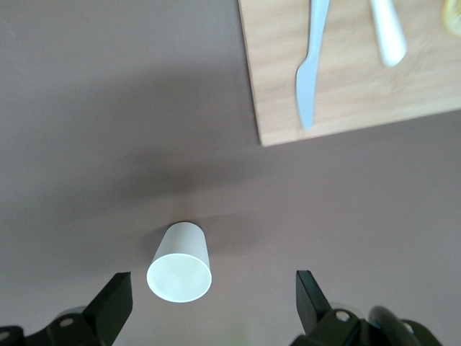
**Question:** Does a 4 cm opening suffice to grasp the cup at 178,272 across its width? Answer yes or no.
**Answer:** No

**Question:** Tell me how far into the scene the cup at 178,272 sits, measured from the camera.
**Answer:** It's about 34.5 cm away.

